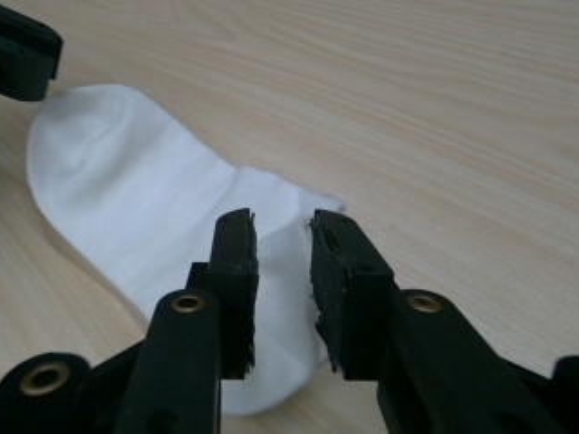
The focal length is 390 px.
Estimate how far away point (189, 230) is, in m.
0.18
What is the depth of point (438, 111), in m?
0.20
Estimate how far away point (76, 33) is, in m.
0.31
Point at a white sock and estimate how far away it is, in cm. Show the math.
Location: (134, 187)
Endpoints: (122, 291), (254, 169)
Size in the image = √((254 − 122)² + (291 − 169)²) = 180 px
Actual size ≈ 8.2 cm
Depth = focal length × actual size ÷ size in the image = 390 × 8.2 ÷ 180 = 17.8 cm
